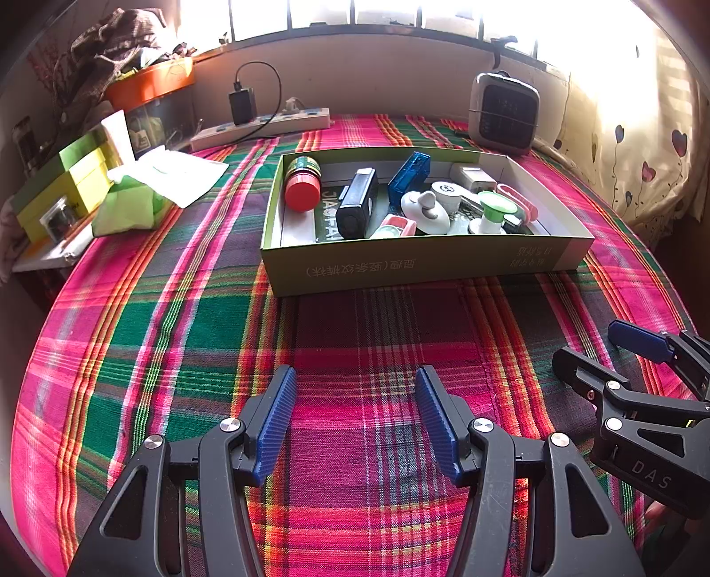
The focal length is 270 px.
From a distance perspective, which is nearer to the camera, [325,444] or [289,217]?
[325,444]

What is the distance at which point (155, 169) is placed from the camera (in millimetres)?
230

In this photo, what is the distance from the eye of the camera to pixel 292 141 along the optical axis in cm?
35.1

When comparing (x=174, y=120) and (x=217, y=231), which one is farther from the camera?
(x=174, y=120)

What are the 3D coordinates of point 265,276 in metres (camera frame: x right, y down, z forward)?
(-0.058, -0.017, 0.170)

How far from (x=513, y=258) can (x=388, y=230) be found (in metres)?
0.08

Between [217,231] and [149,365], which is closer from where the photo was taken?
[149,365]

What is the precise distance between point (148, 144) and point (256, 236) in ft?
1.67

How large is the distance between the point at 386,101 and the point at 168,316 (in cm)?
59.0

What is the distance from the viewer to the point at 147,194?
0.19 meters

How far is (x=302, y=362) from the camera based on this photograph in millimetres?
132

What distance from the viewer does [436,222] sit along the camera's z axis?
180mm

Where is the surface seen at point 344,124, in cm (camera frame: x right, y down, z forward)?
(-1.8, -32.2, 41.9)

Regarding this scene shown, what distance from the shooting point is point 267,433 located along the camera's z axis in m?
0.07

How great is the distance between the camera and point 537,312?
0.493 feet

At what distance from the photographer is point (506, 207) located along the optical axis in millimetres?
170

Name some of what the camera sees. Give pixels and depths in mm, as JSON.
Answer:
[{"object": "red-capped bottle", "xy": [302, 187], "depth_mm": 193}, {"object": "white round jar", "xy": [445, 192], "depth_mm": 202}, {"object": "green cardboard box", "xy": [426, 266], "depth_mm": 151}, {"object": "small heater", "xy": [505, 111], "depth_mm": 302}, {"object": "green-topped knob", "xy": [490, 212], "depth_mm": 174}, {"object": "blue case", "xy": [409, 175], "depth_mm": 205}]

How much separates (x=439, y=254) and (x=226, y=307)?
130 mm
